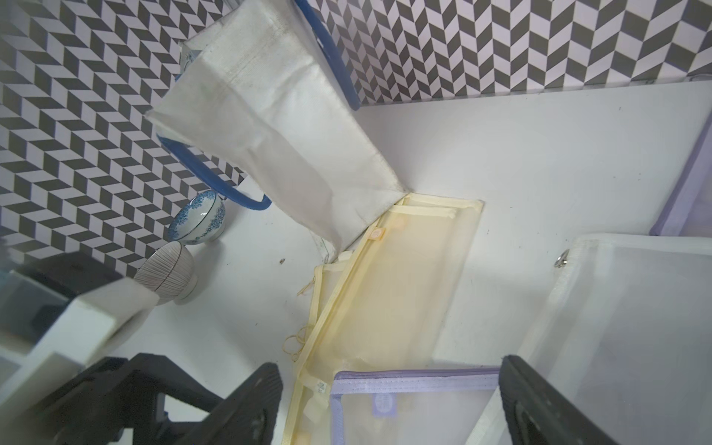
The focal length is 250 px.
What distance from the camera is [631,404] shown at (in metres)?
0.160

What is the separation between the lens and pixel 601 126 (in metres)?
0.292

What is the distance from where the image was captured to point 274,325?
322 mm

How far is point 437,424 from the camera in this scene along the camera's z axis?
0.200 meters

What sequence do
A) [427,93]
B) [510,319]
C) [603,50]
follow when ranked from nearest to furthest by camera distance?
[510,319] < [603,50] < [427,93]

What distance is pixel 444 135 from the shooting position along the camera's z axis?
1.296 ft

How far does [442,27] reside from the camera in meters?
0.390

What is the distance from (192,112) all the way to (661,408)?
15.09 inches

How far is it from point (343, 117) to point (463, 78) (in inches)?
11.34

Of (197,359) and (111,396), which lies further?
(197,359)

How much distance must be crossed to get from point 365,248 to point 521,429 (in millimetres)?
264

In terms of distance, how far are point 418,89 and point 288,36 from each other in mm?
342

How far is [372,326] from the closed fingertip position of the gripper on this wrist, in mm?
178

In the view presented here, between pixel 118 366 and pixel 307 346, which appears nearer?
pixel 118 366

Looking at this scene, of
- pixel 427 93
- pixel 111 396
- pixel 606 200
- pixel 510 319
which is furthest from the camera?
pixel 427 93

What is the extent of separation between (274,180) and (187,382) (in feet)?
0.572

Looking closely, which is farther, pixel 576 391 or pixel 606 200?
pixel 606 200

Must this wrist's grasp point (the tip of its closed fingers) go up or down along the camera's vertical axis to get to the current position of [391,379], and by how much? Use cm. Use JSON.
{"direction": "down", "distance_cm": 5.8}

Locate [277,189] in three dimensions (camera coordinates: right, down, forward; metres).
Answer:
(-0.100, -0.041, 0.256)

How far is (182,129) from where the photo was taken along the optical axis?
0.642 feet

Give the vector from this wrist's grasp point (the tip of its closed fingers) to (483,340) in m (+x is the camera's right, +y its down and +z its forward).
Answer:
(0.094, 0.037, 0.123)

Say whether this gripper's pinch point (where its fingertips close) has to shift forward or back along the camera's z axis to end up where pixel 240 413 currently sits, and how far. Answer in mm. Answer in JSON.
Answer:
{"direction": "back", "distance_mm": 27}

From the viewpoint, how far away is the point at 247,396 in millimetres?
71

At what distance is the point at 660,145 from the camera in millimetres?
253

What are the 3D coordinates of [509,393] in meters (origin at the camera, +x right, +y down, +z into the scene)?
(0.045, 0.050, 0.083)

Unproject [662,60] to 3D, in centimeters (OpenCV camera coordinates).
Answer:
(33.4, -18.9, 28.9)

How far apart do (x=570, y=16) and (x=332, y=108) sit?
319mm
